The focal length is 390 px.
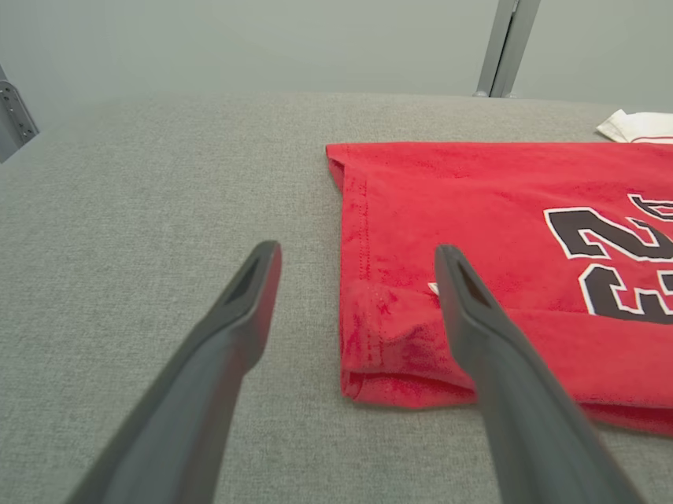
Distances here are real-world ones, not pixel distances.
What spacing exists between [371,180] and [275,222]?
0.073 meters

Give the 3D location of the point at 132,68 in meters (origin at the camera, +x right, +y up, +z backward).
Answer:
(-0.411, 0.372, -0.757)

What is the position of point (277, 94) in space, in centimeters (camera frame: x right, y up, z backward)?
(-6.6, 17.9, -42.8)

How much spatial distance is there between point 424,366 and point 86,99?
0.934 meters

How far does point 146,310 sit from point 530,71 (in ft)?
2.723

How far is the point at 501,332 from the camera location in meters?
0.077

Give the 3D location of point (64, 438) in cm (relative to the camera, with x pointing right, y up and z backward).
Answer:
(-12.3, -8.5, -17.5)

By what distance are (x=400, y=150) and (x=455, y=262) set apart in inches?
8.88

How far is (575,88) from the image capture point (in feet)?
2.506

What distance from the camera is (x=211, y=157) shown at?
0.323m

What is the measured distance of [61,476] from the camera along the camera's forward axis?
165 mm

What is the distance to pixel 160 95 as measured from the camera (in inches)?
17.17

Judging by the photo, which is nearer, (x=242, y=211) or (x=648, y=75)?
(x=242, y=211)

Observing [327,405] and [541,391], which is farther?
[327,405]

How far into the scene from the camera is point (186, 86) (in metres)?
0.785

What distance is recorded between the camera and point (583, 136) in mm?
362

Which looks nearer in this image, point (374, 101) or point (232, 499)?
point (232, 499)

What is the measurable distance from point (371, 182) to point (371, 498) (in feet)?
0.608

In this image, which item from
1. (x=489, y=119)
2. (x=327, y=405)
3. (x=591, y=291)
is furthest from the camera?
(x=489, y=119)

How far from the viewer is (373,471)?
0.170 metres

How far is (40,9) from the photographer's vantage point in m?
0.678

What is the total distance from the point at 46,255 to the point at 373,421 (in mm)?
230

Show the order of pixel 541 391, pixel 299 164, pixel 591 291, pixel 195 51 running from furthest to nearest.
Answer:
1. pixel 195 51
2. pixel 299 164
3. pixel 591 291
4. pixel 541 391
